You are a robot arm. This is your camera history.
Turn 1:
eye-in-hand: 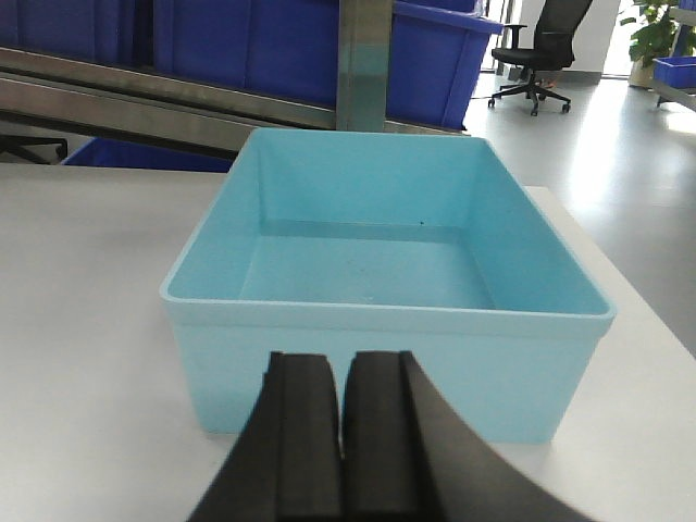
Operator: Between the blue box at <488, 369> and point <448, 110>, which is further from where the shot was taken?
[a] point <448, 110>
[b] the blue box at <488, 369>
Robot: a
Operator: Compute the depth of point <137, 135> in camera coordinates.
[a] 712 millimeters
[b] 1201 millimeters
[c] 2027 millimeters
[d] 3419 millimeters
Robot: a
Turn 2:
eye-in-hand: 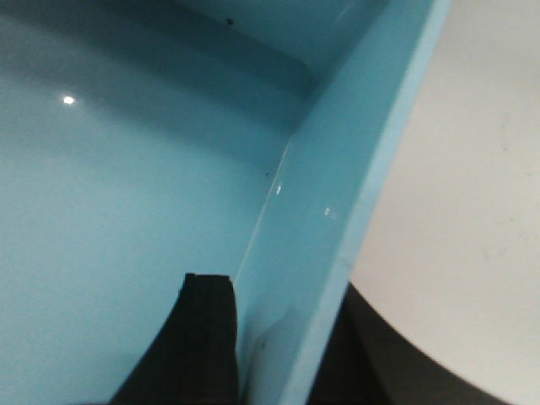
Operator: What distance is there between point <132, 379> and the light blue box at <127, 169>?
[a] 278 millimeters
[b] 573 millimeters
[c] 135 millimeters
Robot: c
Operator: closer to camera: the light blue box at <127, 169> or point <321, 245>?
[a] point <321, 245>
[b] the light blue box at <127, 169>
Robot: a
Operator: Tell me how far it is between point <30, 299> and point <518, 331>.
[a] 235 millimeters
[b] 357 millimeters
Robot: a
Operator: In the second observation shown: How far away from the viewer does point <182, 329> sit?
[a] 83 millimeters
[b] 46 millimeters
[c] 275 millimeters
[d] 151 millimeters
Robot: a
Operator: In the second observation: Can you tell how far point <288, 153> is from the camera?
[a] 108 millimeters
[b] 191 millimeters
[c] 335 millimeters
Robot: b
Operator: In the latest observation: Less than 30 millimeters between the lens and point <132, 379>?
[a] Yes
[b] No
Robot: b
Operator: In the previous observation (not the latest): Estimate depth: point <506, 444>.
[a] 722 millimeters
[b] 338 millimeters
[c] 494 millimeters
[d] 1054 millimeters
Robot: b
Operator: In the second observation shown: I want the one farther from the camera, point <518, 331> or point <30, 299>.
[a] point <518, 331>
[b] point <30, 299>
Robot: a
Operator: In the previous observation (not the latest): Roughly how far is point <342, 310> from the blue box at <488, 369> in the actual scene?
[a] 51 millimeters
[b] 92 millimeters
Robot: b
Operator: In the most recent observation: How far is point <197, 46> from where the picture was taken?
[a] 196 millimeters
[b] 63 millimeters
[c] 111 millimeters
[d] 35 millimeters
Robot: a
